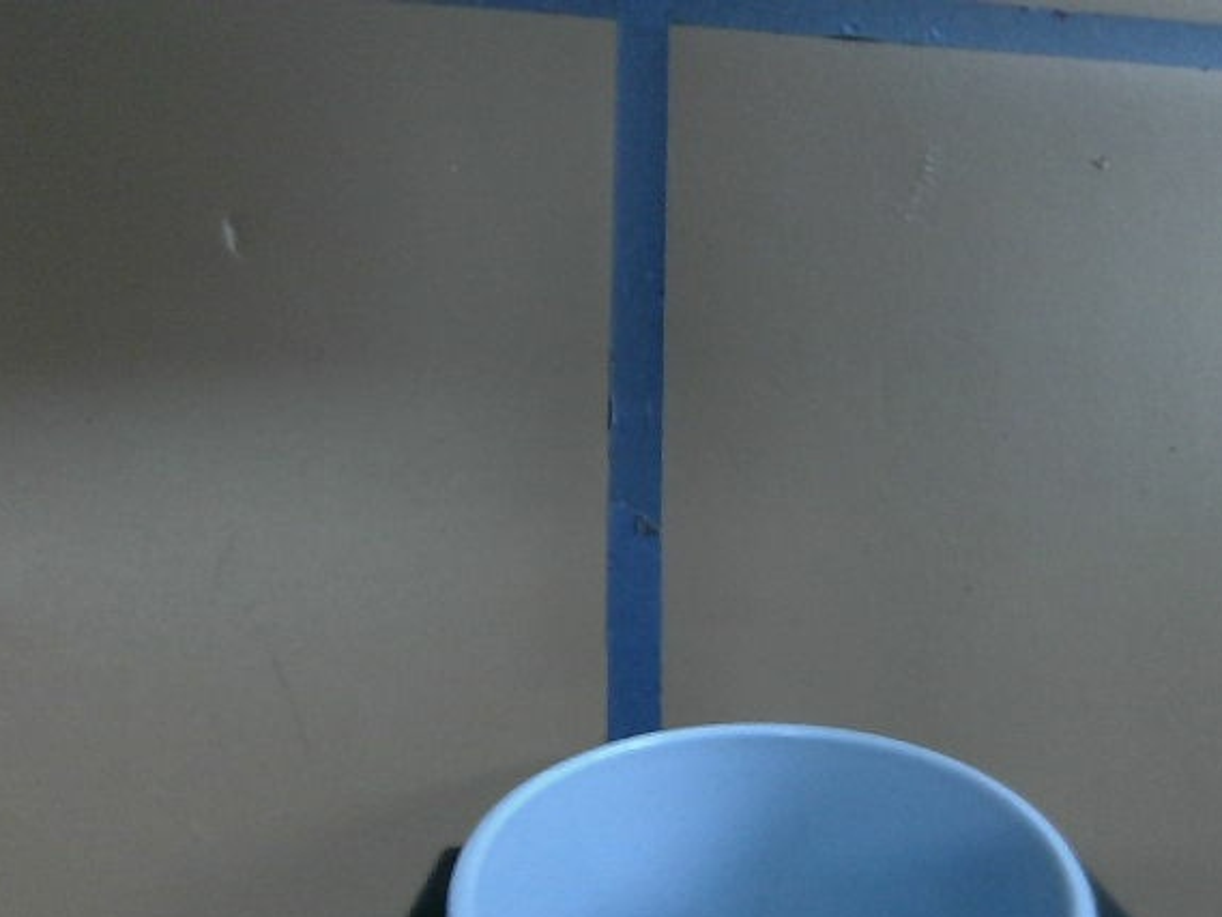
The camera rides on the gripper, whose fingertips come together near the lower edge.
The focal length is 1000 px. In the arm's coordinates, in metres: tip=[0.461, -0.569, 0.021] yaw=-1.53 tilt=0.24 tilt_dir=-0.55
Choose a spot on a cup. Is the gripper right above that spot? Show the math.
Cup: at (733, 875)
Going straight down, the gripper lands at: (746, 878)
Error right in the image: about -0.004 m
Error up in the image: about 0.003 m
Image right, in the arm's axes = (cos(yaw), sin(yaw)) = (cos(-1.53), sin(-1.53)) = (0.041, -0.999)
Image up, in the arm's axes = (-sin(yaw), cos(yaw)) = (0.999, 0.041)
Move = error right * image right + error up * image up = -0.004 * (0.041, -0.999) + 0.003 * (0.999, 0.041) = (0.003, 0.004) m
New position = tip + move = (0.461, -0.569) + (0.003, 0.004) = (0.464, -0.565) m
Distance to move = sqrt(0.003^2 + 0.004^2) = 0.005 m
Lined up (within 0.02 m)? 0.005 < 0.02, so yes
